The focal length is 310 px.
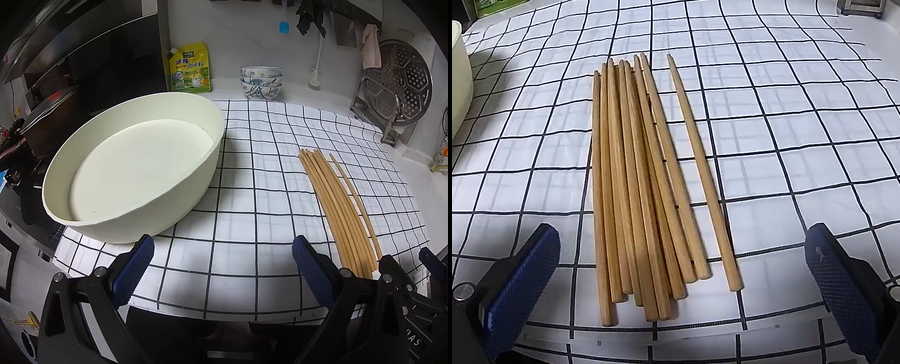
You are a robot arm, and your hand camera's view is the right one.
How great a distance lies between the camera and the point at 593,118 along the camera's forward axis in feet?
0.804

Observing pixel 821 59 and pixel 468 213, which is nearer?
pixel 468 213

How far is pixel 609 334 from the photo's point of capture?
5.90 inches

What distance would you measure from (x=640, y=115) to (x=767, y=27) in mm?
212

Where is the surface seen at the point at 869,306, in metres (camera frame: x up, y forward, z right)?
(-0.034, 0.064, 0.050)

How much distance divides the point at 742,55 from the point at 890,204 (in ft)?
0.679

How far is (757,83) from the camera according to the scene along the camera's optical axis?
0.865 feet

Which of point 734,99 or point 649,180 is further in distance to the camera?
point 734,99

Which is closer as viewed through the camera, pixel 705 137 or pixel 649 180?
pixel 649 180

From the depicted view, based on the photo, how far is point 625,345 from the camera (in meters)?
0.148

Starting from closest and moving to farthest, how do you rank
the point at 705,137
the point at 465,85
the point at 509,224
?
the point at 509,224 < the point at 705,137 < the point at 465,85

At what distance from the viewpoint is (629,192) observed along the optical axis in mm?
194

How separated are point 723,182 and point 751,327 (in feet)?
0.321

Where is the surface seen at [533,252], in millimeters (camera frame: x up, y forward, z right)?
(-23, 88, -45)

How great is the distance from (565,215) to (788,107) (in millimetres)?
196

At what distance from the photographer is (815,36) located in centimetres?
31.0

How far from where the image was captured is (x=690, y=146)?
22.6 cm

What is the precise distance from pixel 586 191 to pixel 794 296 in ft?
0.496

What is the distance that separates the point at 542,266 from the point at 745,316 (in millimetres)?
108

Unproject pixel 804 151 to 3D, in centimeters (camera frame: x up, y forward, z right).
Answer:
(2.1, 21.4, 9.6)

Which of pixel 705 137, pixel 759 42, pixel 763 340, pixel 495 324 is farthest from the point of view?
pixel 759 42

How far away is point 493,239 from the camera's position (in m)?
0.186

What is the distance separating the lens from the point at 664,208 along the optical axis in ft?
0.632
